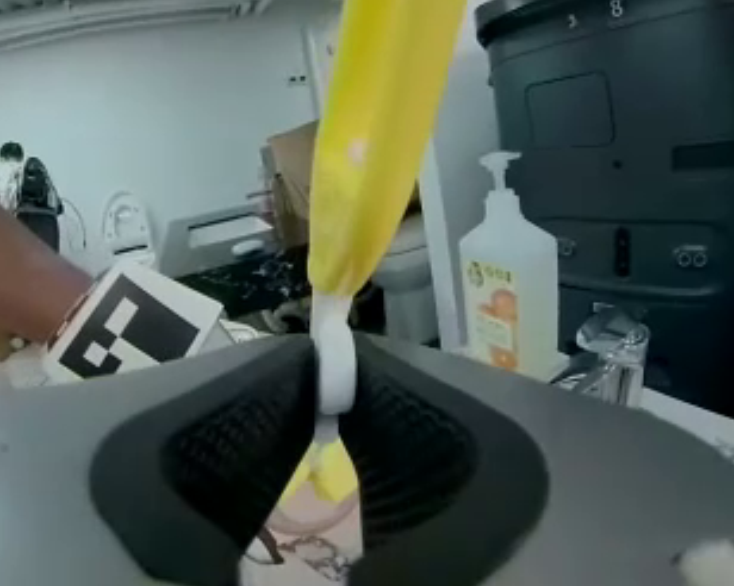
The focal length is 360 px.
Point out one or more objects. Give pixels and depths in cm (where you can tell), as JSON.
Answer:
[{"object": "black bin", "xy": [647, 163], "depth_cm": 48.3}, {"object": "yellow handle", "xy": [392, 20]}]

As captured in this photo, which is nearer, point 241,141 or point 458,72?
point 458,72

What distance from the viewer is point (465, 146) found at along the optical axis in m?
0.875

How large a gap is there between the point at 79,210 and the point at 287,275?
3037mm

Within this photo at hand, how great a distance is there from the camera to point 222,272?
903 millimetres

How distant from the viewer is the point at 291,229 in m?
1.154

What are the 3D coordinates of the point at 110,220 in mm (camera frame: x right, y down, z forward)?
(-2327, -517, 2800)

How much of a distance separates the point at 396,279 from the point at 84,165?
313.6cm

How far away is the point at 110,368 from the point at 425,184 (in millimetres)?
899

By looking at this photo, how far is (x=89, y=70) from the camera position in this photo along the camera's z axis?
2.292m

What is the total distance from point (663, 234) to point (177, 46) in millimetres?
3779

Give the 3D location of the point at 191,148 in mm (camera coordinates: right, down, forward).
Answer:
(-1678, -1285, 2977)

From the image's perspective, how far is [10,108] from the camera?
6.876 feet

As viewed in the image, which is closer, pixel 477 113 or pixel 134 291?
pixel 134 291

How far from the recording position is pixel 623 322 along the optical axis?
0.282 metres

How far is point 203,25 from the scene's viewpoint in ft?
8.497

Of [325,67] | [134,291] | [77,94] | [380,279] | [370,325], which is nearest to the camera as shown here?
[134,291]

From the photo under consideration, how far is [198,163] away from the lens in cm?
305.0
